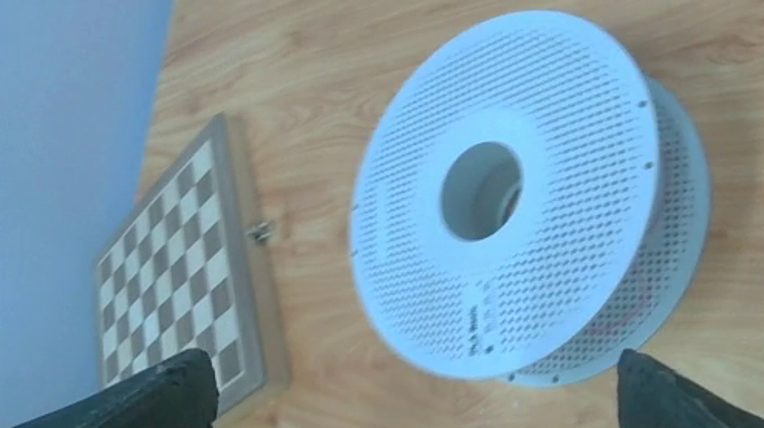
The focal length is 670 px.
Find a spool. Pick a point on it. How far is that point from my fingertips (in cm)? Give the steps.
Where the fingertips would meet: pixel (407, 367), depth ≈ 14.9 cm
Spool: pixel (529, 212), depth ≈ 32.8 cm
Forward = object depth - fingertip depth = 32.8 - 14.9 = 17.9 cm
Right of the fingertips ≈ 5.3 cm
Down from the fingertips ≈ -5.5 cm
Straight-line distance = sqrt(forward^2 + right^2 + down^2) = sqrt(17.9^2 + 5.3^2 + (-5.5)^2) = 19.5 cm
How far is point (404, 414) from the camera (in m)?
0.45
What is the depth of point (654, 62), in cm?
37.2
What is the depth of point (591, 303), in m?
0.30
